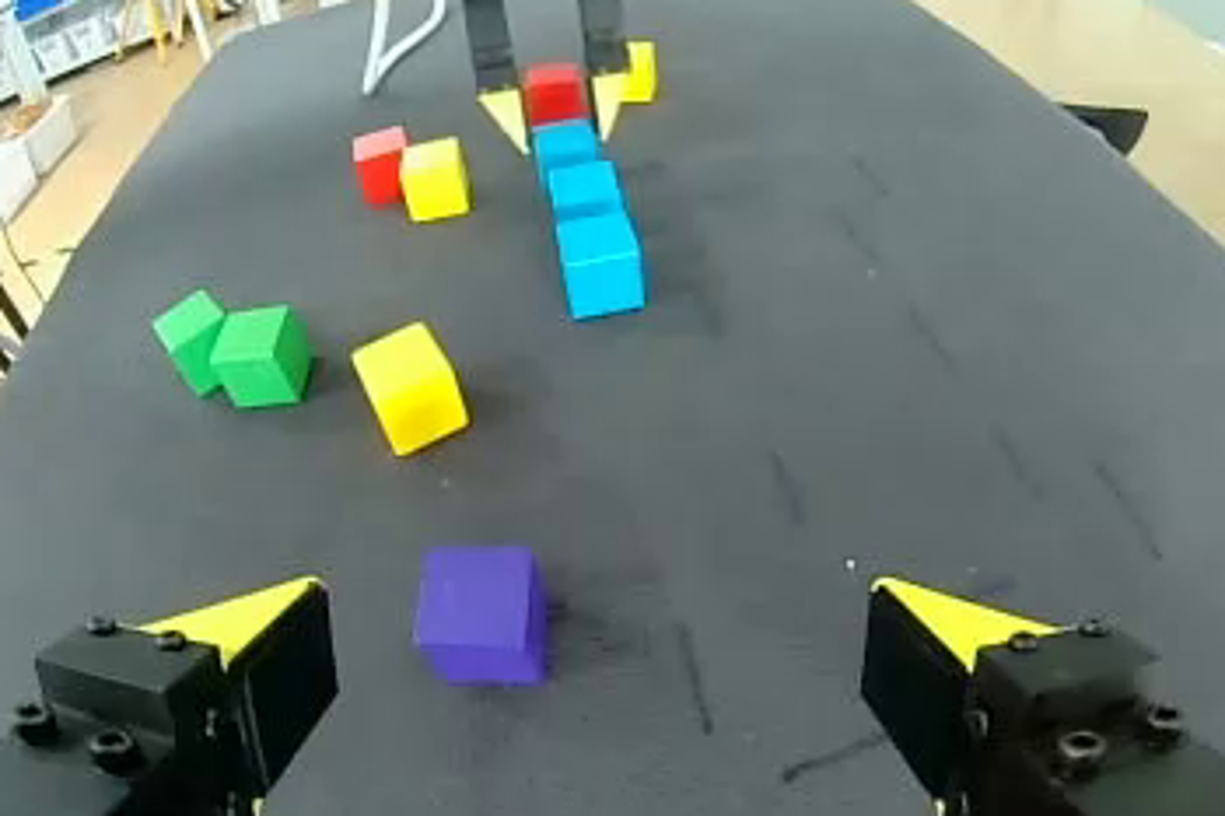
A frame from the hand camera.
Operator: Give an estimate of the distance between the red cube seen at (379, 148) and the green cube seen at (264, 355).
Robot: About 16.0 cm.
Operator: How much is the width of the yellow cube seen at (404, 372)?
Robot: About 3.2 cm.
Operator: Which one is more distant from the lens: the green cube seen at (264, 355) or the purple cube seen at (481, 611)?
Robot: The green cube.
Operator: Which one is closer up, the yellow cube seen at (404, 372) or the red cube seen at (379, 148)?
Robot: The yellow cube.
